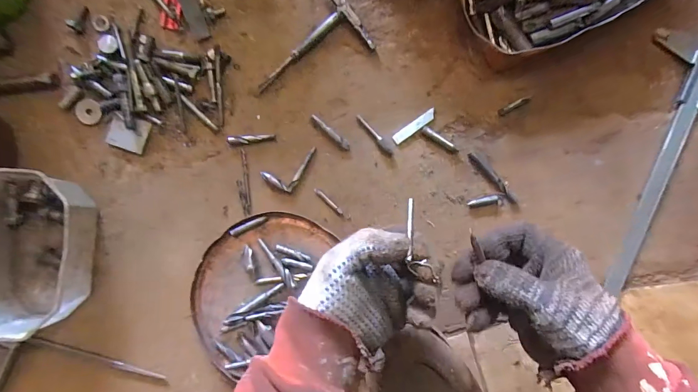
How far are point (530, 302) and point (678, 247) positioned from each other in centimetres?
28.6

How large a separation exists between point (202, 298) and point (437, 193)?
31.5 centimetres

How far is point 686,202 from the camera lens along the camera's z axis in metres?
0.426

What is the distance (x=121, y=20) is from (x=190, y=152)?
0.175 m

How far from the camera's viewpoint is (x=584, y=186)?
433 mm

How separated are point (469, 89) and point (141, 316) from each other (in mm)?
497

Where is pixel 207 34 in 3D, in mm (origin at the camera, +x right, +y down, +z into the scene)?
(-173, -198, 430)

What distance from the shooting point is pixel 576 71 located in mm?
436

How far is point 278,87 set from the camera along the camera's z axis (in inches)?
17.33

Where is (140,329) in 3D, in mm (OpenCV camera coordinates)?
(-258, 164, 436)

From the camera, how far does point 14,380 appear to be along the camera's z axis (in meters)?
0.415

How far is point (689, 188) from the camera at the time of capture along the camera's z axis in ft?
1.397

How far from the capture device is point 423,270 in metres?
0.287

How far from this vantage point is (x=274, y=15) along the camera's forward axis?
442mm

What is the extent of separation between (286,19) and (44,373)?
0.515 metres

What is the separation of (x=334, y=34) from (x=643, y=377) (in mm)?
443

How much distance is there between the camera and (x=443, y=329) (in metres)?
0.427

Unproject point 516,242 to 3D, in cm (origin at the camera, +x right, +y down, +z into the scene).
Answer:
(15.1, 4.2, 31.7)
